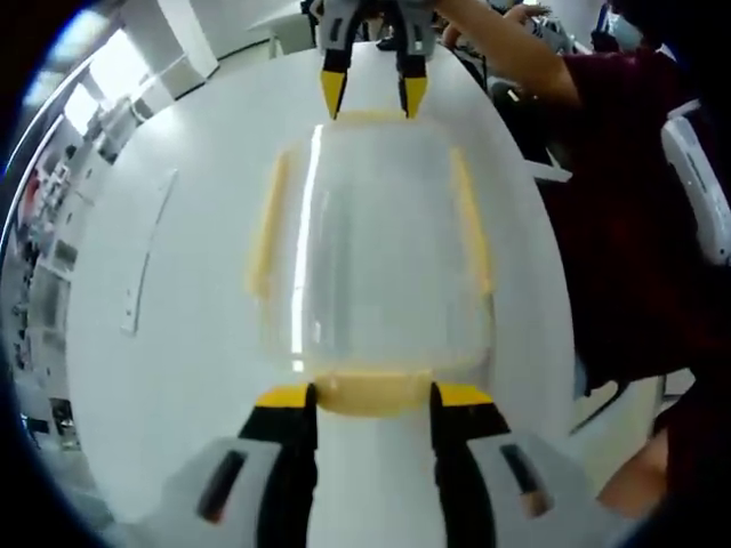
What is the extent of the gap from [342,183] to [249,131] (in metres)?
0.243

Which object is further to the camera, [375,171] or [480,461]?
[375,171]

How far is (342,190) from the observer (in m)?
0.244

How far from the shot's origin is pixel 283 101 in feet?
1.141

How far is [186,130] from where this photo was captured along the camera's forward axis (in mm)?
373

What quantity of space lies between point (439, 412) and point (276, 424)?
0.205ft

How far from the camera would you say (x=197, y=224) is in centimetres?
27.1

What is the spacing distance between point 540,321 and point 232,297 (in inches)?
13.00

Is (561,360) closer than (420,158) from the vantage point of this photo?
Yes

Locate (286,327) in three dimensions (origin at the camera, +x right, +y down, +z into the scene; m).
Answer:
(-0.081, 0.052, 0.217)

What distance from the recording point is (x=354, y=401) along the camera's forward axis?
11.5 cm

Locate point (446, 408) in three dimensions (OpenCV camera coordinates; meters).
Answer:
(0.030, 0.054, 0.082)

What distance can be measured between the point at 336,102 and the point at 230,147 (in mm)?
261

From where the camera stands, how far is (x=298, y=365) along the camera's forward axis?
20.6 centimetres

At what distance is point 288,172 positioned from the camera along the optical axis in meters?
0.277

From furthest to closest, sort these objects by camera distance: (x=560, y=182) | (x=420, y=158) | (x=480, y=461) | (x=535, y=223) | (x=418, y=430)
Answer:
(x=560, y=182) → (x=420, y=158) → (x=535, y=223) → (x=418, y=430) → (x=480, y=461)

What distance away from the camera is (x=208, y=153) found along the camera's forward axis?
1.055 ft

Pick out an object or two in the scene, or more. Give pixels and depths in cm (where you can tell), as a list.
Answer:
- round white worktop (171, 377)
- lid (377, 228): 22.4 cm
- storage box (371, 268): 20.9 cm
